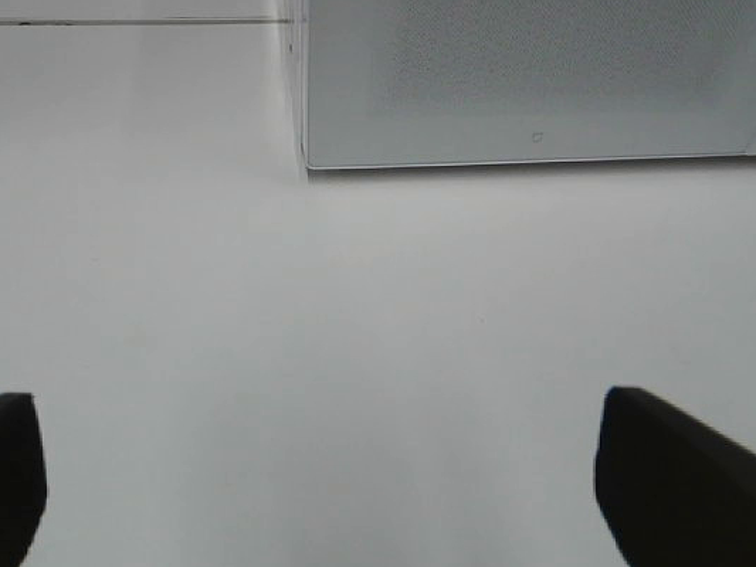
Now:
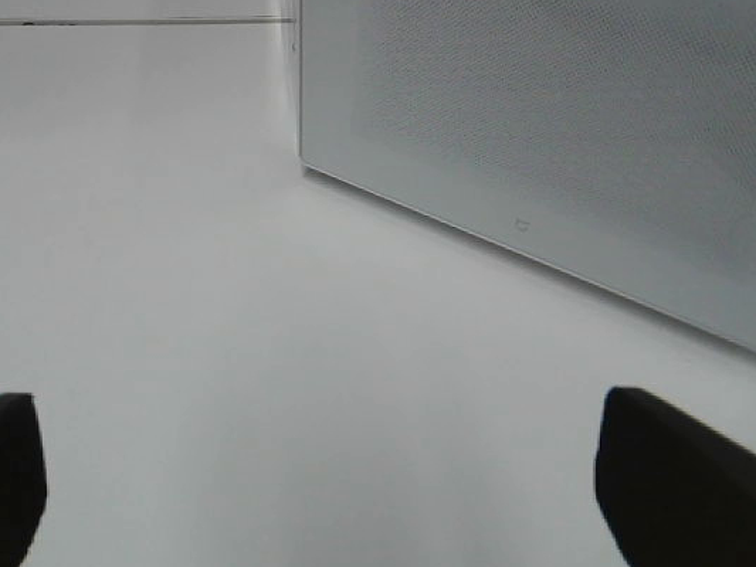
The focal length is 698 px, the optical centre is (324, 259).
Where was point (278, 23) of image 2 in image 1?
[276, 23]
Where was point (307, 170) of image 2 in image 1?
[311, 171]
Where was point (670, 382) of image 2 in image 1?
[669, 382]
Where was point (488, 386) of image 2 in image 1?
[488, 386]
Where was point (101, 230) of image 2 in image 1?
[99, 230]
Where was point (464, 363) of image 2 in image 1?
[463, 364]
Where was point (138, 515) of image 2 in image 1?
[136, 516]
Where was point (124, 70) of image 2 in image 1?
[121, 69]
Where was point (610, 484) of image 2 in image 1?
on the gripper
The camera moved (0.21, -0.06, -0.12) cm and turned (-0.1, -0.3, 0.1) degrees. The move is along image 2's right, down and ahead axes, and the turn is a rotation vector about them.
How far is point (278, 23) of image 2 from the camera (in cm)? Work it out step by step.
In image 1: (276, 23)
Lens distortion: small
Without the rotation = (276, 23) rotated by (0.1, 0.3, -0.1) degrees = (279, 22)
Parallax in x = 279 - 278 = 1 px, too small to triangulate
Depth ≈ 67.6 cm
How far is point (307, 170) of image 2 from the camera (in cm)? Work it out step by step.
In image 1: (311, 171)
Lens distortion: small
Without the rotation = (311, 171) rotated by (0.1, 0.3, -0.1) degrees = (314, 170)
Parallax in x = 314 - 307 = 7 px, too small to triangulate
Depth ≈ 53.9 cm
